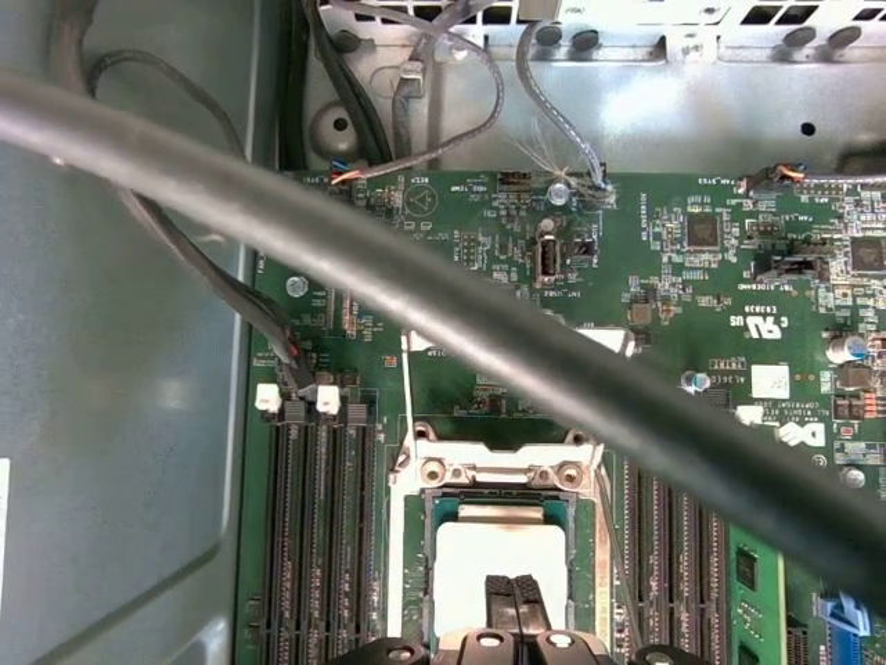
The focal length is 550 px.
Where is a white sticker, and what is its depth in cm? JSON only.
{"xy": [770, 380], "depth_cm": 18.9}
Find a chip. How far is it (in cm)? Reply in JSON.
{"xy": [702, 227], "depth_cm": 19.5}
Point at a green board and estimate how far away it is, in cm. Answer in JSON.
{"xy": [679, 263], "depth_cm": 19.4}
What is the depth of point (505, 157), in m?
0.212
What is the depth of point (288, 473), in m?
0.189
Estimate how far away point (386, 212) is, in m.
0.200
